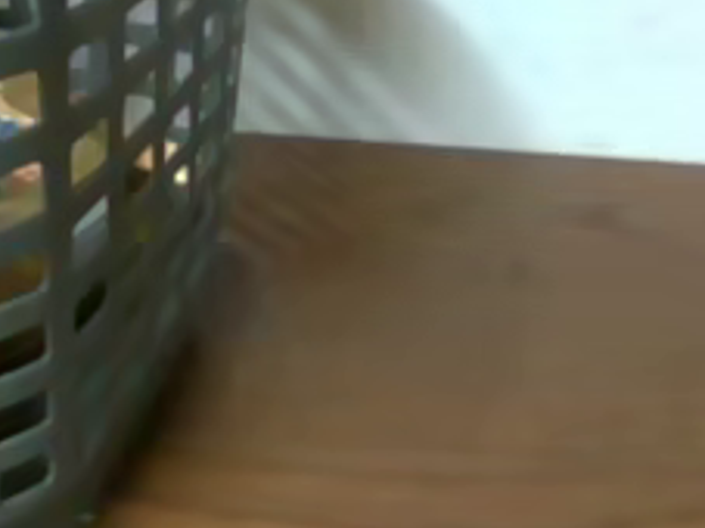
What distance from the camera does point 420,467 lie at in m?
0.374

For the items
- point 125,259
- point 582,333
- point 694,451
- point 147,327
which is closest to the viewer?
point 125,259

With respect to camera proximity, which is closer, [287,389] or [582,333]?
[287,389]

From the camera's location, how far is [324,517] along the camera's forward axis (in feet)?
1.144

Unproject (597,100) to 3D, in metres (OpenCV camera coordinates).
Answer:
(0.148, -0.098, 0.613)

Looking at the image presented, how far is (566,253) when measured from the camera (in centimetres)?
52.0

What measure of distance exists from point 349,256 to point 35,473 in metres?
0.242

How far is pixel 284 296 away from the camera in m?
0.473

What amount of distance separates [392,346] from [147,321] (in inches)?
4.97

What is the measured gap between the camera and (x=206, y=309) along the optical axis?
1.514 ft

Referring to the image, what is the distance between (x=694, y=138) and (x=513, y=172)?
116mm

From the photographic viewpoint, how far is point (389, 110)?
0.627m

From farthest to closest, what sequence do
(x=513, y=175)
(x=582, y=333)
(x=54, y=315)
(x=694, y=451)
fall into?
(x=513, y=175)
(x=582, y=333)
(x=694, y=451)
(x=54, y=315)

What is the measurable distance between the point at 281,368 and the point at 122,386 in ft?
0.305

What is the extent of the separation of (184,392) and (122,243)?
115 millimetres

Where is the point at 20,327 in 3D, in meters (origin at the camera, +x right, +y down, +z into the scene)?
(-0.083, 0.016, 0.252)

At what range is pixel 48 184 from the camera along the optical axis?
0.803 ft

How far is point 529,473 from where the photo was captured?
37.3 centimetres

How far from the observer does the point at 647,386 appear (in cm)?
42.3

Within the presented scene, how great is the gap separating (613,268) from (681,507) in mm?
171

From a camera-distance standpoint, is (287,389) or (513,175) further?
(513,175)

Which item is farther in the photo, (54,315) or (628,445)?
(628,445)

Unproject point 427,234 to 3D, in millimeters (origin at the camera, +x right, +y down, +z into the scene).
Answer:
(39, -15, 534)
